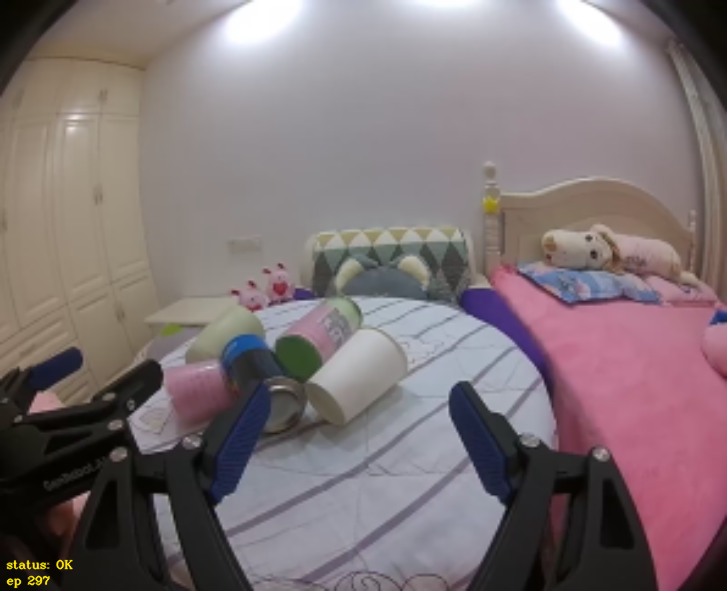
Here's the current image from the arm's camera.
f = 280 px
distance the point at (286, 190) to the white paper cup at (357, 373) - 51 inches
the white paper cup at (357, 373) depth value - 10 inches
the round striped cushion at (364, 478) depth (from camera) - 7 inches
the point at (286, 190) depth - 51 inches
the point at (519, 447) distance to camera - 3 inches
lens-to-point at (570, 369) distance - 19 inches
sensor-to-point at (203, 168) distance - 52 inches
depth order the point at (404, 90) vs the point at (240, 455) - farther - the point at (404, 90)
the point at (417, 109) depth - 40 inches
